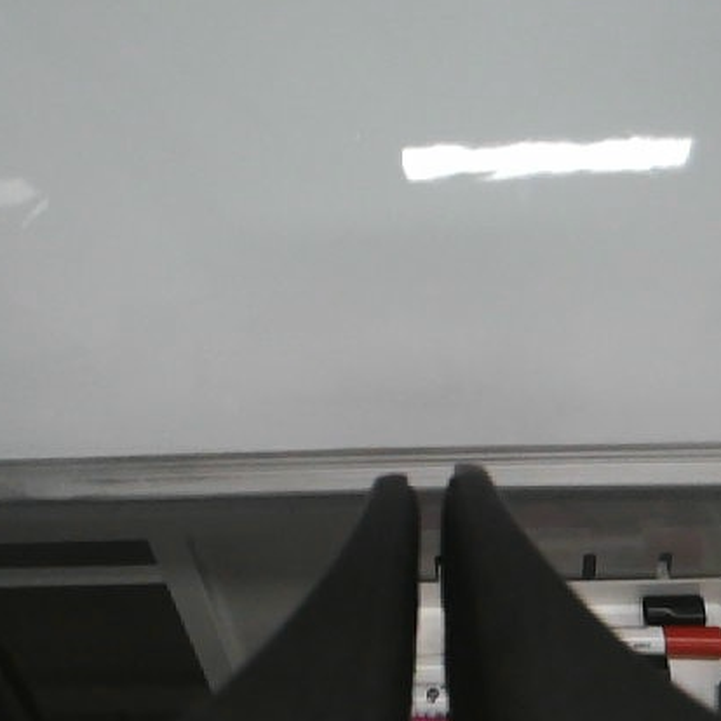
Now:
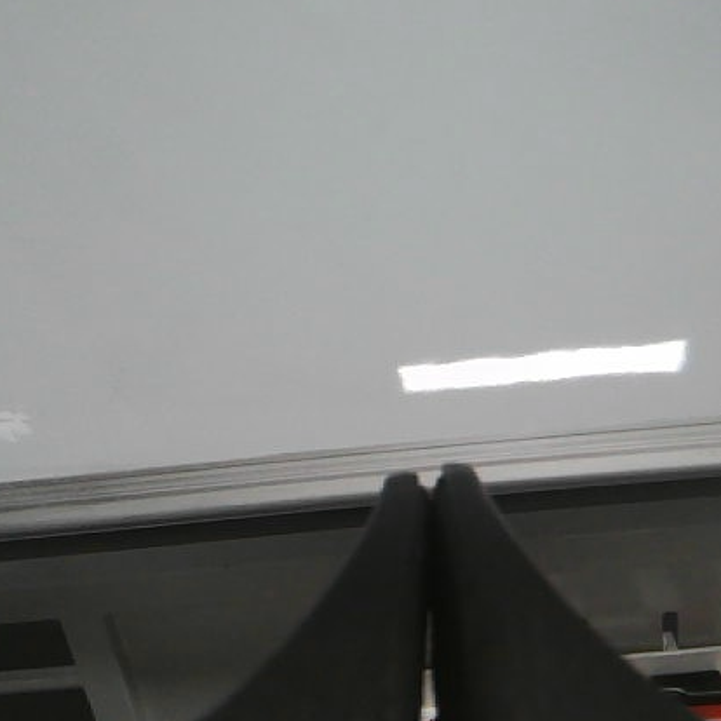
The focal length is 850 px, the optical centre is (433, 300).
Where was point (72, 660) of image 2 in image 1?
[154, 561]
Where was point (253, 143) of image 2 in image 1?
[321, 161]
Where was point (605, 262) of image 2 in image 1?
[647, 297]
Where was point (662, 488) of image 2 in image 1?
[676, 494]
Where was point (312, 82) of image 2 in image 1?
[379, 103]
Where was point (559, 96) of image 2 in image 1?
[620, 133]
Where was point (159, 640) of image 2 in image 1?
[230, 554]
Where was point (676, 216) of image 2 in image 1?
[718, 259]
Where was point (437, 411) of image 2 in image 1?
[485, 420]
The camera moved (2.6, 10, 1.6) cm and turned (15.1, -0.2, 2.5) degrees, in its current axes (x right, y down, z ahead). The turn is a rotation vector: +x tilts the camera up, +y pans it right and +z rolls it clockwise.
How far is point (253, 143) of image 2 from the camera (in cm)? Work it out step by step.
In image 1: (321, 161)
Lens distortion: small
Without the rotation = (321, 161) rotated by (-15.1, 0.2, -2.5) degrees = (324, 391)
Disparity in y = 391 - 143 = 248 px
Pixels from centre = 391 - 300 = 91 px
Depth = (focal length * move down - pixels from centre * move ahead) / disparity = (850 * 10 - 91 * 1.6) / 248 = (8500 - 145.6) / 248 = 8354.4 / 248 = 33.7 cm
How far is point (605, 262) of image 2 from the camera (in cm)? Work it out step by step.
In image 1: (647, 297)
Lens distortion: small
Without the rotation = (647, 297) rotated by (-15.1, 0.2, -2.5) degrees = (662, 516)
Disparity in y = 516 - 262 = 254 px
Pixels from centre = 516 - 300 = 216 px
Depth = (focal length * move down - pixels from centre * move ahead) / disparity = (850 * 10 - 216 * 1.6) / 254 = (8500 - 345.6) / 254 = 8154.4 / 254 = 32.1 cm
